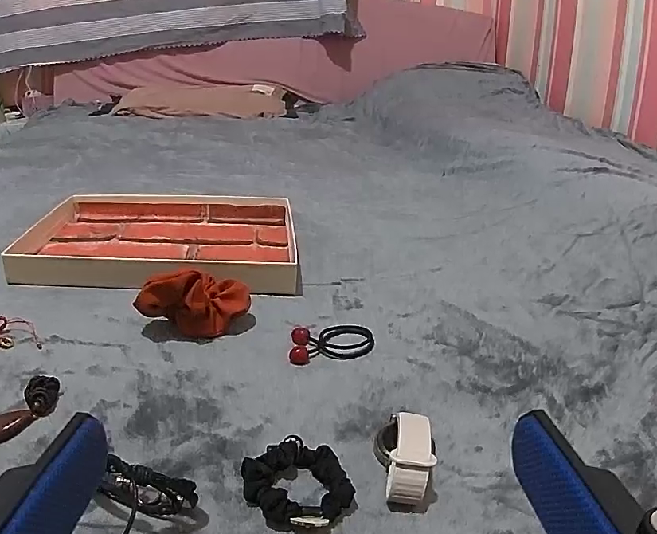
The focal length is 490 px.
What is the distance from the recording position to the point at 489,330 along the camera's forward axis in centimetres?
46.7

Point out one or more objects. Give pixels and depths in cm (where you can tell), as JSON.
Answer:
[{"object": "bedspread", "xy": [624, 331], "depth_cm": 43.5}, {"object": "black scrunchie", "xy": [298, 486], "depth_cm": 28.4}, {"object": "white watch", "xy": [409, 458], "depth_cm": 27.4}, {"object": "black cord bracelet", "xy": [146, 490]}, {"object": "rust scrunchie", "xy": [194, 303], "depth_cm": 39.5}]

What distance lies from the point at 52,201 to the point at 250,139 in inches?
26.11

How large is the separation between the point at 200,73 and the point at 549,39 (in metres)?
1.45

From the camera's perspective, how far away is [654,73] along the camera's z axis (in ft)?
3.70

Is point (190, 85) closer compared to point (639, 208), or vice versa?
point (639, 208)

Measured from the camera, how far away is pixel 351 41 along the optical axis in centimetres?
198.3

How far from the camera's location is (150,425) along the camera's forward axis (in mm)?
309

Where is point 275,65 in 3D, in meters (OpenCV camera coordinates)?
(-0.220, -0.859, 1.973)

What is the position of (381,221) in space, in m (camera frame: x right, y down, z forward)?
(0.083, -0.072, 0.770)

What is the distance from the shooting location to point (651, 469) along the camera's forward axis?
0.944ft

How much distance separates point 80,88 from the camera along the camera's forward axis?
187.6cm

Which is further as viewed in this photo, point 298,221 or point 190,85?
point 190,85

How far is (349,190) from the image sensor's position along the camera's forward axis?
36.43 inches

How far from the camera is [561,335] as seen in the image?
0.45m

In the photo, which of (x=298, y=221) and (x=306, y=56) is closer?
(x=298, y=221)

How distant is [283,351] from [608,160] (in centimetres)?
69.5

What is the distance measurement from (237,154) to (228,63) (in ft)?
3.35
